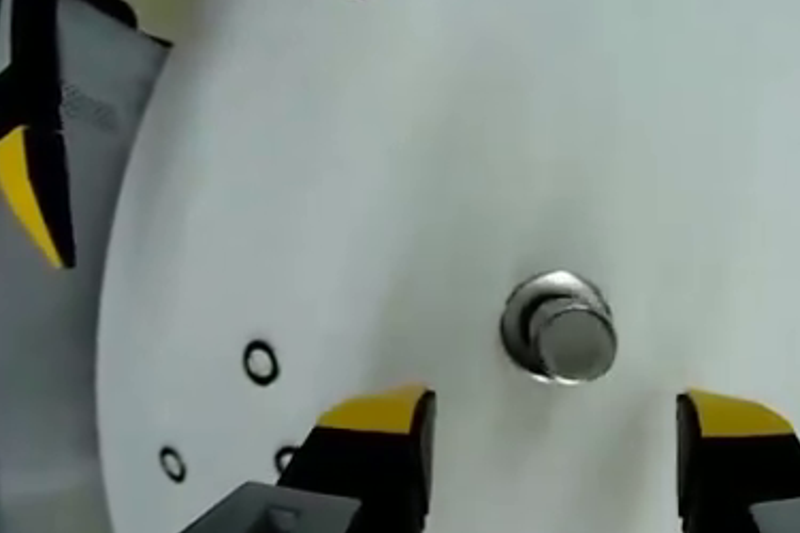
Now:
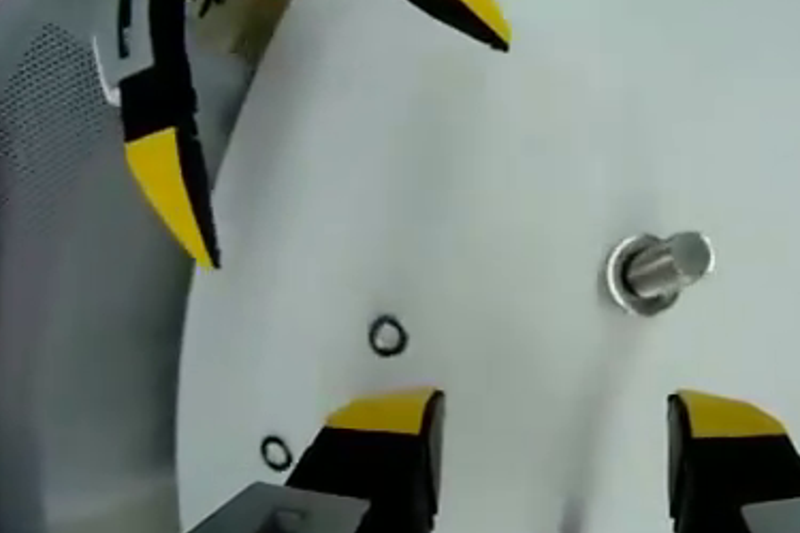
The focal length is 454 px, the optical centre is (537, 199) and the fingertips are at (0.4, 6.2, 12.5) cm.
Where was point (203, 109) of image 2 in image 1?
[96, 103]
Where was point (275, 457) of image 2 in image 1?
[172, 468]
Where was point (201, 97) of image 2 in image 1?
[81, 91]
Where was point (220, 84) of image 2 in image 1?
[132, 75]
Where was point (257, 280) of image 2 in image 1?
[151, 286]
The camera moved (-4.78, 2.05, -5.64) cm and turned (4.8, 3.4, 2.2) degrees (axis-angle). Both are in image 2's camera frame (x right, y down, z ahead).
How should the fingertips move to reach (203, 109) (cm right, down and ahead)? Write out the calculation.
Match in image 1: (96, 103)
Lens distortion: too large to triangulate
Depth by eye ≈ 20.9 cm
Right of the camera ≈ -19.5 cm
Down from the camera ≈ -5.2 cm
Offset = (right, down, depth) − fingertips = (-19.5, -5.2, 20.9) − (0.4, 6.2, 12.5) = (-19.9, -11.4, 8.4) cm
Would closing now pinch that exact spot? no
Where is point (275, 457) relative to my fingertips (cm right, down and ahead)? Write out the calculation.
Match in image 1: (172, 468)
Lens distortion: too large to triangulate
Depth by eye ≈ 17.0 cm
Right of the camera ≈ -13.0 cm
Down from the camera ≈ 12.8 cm
Offset = (right, down, depth) − fingertips = (-13.0, 12.8, 17.0) − (0.4, 6.2, 12.5) = (-13.4, 6.6, 4.5) cm
Would closing now pinch that exact spot? no
